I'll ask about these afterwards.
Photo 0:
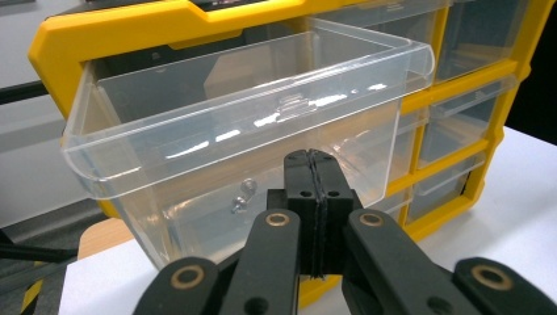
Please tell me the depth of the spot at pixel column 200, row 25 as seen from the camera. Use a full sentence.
From the look of it, the spot at pixel column 200, row 25 is 136 mm from the camera.
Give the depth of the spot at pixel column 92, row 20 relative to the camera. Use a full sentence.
The camera is separated from the spot at pixel column 92, row 20 by 119 mm.
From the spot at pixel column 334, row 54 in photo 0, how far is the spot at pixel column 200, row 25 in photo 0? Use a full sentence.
The estimated distance from the spot at pixel column 200, row 25 in photo 0 to the spot at pixel column 334, row 54 in photo 0 is 74 mm.
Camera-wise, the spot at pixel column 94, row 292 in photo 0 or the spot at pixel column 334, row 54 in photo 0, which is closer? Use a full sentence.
When the spot at pixel column 94, row 292 in photo 0 and the spot at pixel column 334, row 54 in photo 0 are compared by distance to the camera, the closer is the spot at pixel column 334, row 54 in photo 0.
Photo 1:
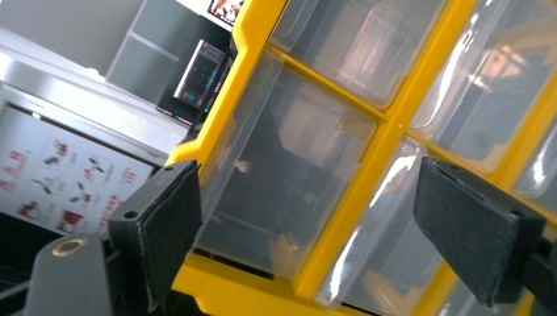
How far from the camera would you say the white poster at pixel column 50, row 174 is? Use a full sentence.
In camera coordinates, the white poster at pixel column 50, row 174 has a depth of 1155 mm.
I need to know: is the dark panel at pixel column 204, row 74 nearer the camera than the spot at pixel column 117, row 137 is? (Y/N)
N
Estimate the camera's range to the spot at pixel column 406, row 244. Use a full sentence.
Looking through the camera, the spot at pixel column 406, row 244 is about 194 mm away.
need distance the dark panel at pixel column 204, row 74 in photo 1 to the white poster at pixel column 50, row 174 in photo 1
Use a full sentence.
A straight line from the dark panel at pixel column 204, row 74 in photo 1 to the white poster at pixel column 50, row 174 in photo 1 would be 775 mm long.
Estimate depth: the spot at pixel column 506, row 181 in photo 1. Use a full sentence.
Seen from the camera, the spot at pixel column 506, row 181 in photo 1 lies at a depth of 192 mm.
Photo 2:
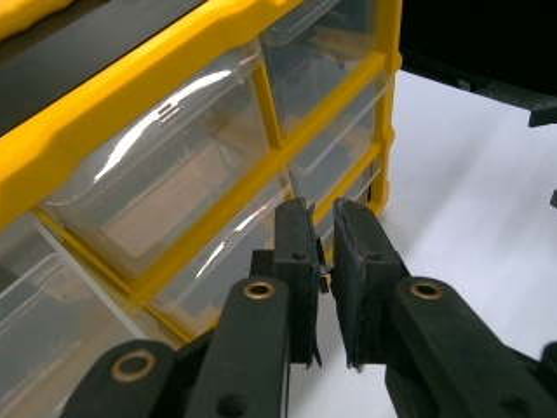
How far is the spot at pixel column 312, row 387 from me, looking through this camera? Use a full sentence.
From the look of it, the spot at pixel column 312, row 387 is 354 mm from the camera.
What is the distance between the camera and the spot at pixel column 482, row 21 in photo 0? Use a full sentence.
Relative to the camera, the spot at pixel column 482, row 21 in photo 0 sits at a depth of 242 mm.
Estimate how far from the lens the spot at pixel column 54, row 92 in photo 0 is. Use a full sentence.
The camera sees the spot at pixel column 54, row 92 in photo 0 at a depth of 125 mm.
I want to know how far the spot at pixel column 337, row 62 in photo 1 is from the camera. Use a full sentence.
Looking through the camera, the spot at pixel column 337, row 62 in photo 1 is about 157 mm away.
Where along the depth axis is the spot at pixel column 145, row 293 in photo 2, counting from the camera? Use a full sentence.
The estimated depth of the spot at pixel column 145, row 293 in photo 2 from the camera is 199 mm.
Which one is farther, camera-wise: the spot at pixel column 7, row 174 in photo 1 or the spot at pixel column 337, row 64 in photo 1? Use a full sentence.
For the spot at pixel column 7, row 174 in photo 1 versus the spot at pixel column 337, row 64 in photo 1, the deeper object is the spot at pixel column 7, row 174 in photo 1.
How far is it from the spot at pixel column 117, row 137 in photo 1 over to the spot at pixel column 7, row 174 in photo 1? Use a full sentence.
The distance from the spot at pixel column 117, row 137 in photo 1 to the spot at pixel column 7, row 174 in photo 1 is 452 mm.
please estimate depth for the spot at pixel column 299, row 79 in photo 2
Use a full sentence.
The spot at pixel column 299, row 79 in photo 2 sits 226 mm from the camera.
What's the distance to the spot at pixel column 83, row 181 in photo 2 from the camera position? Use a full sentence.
In camera coordinates, the spot at pixel column 83, row 181 in photo 2 has a depth of 139 mm.
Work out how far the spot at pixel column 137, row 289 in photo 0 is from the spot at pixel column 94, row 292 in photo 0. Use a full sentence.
The real-world distance between the spot at pixel column 137, row 289 in photo 0 and the spot at pixel column 94, row 292 in photo 0 is approximately 59 mm.
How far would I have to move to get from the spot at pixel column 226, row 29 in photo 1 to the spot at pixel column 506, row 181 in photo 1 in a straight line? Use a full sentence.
The spot at pixel column 506, row 181 in photo 1 lies at a distance from the spot at pixel column 226, row 29 in photo 1 of about 1401 mm.
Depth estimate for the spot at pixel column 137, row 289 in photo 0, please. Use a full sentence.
The estimated depth of the spot at pixel column 137, row 289 in photo 0 from the camera is 364 mm.
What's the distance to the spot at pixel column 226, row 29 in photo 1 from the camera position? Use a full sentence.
From the lens, the spot at pixel column 226, row 29 in photo 1 is about 1372 mm away.
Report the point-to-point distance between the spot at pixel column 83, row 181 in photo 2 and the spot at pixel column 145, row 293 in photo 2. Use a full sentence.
In the real scene, the spot at pixel column 83, row 181 in photo 2 and the spot at pixel column 145, row 293 in photo 2 are separated by 81 mm, point to point.
